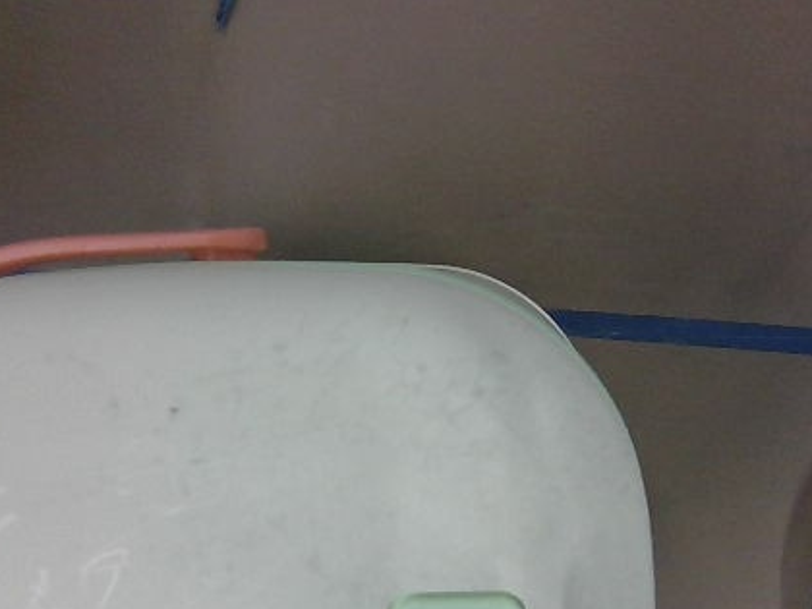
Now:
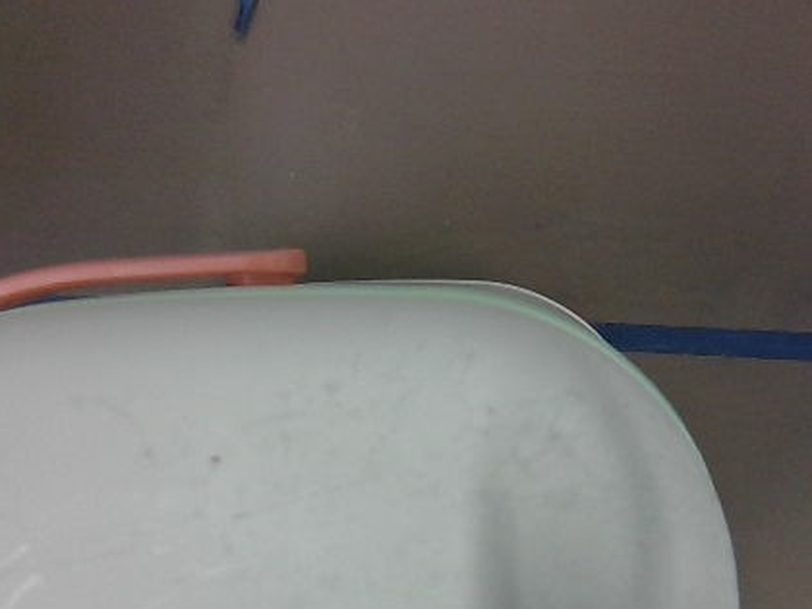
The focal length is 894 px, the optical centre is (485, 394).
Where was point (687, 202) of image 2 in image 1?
[641, 196]
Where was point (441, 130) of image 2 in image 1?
[411, 123]
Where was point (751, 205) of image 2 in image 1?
[701, 201]
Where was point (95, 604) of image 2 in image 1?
[66, 537]
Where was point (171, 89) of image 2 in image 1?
[154, 78]
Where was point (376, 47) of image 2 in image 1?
[350, 42]
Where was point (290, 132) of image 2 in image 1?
[268, 121]
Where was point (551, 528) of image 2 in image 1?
[476, 476]
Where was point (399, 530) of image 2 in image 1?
[340, 475]
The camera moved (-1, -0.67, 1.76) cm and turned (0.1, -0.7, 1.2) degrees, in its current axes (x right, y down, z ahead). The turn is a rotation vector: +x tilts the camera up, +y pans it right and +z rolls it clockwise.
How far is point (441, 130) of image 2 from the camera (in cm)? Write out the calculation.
Same point in image 1: (411, 123)
Lens distortion: small
Corrected for the turn = (411, 123) rotated by (-0.1, 0.7, -1.2) degrees = (416, 126)
Shift in x = 416 − 441 = -25 px
Pixels from centre = 416 − 485 = -69 px
Depth = (focal length × move right − pixels from centre × move ahead) / shift = (894 × (-1) − (-69) × 1.76) / (-25) = (-894 − (-121.44)) / (-25) = -772.56 / (-25) = 30.9 cm
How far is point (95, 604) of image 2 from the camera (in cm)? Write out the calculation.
Same point in image 1: (66, 537)
Lens distortion: small
Corrected for the turn = (66, 537) rotated by (-0.1, 0.7, -1.2) degrees = (82, 546)
Shift in y = 546 − 604 = -58 px
Pixels from centre = 546 − 394 = 152 px
Depth = (focal length × move down − pixels from centre × move ahead) / shift = (894 × (-0.67) − 152 × 1.76) / (-58) = (-598.98 − 267.52) / (-58) = -866.5 / (-58) = 14.9 cm
